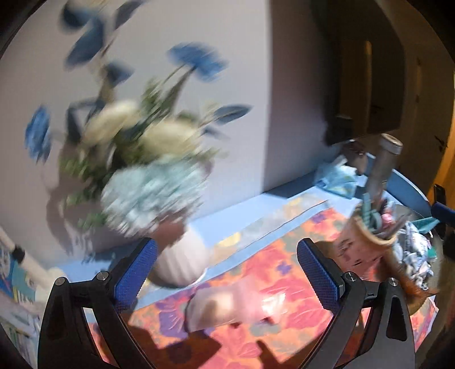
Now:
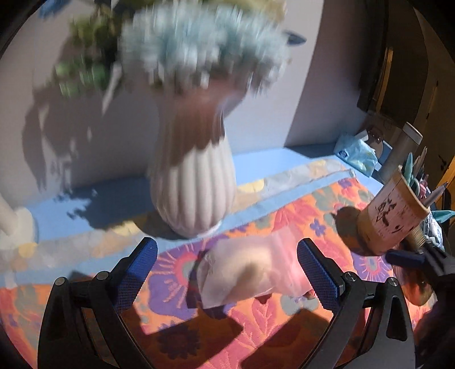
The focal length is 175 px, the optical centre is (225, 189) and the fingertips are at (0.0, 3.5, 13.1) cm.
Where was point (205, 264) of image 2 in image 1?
[192, 303]
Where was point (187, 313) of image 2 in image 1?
[184, 335]
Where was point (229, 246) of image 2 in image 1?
[206, 292]
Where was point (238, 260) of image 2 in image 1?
[213, 300]
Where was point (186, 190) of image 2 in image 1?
[169, 266]
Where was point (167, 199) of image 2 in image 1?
[160, 270]
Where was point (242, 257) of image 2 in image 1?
[215, 298]
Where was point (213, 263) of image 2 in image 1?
[197, 303]
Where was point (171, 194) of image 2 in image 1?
[160, 267]
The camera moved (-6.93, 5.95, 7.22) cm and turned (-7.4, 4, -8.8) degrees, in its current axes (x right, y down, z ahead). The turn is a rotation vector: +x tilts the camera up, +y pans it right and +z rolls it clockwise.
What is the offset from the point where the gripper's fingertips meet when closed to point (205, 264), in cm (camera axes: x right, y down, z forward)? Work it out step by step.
In image 1: (192, 303)
Lens distortion: too large to triangulate
Depth ≈ 14.9 cm
Right of the camera ≈ -1.9 cm
Down from the camera ≈ 6.8 cm
From the fingertips = (right, down, depth) - fingertips = (-1.9, 6.8, 14.9) - (0.0, 3.5, 13.1) = (-1.9, 3.3, 1.8) cm
Between the fingers? no
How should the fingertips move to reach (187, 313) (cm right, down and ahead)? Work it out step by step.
In image 1: (184, 335)
Lens distortion: too large to triangulate
Depth ≈ 13.7 cm
Right of the camera ≈ -3.7 cm
Down from the camera ≈ 12.1 cm
From the fingertips = (right, down, depth) - fingertips = (-3.7, 12.1, 13.7) - (0.0, 3.5, 13.1) = (-3.7, 8.6, 0.6) cm
Between the fingers? no
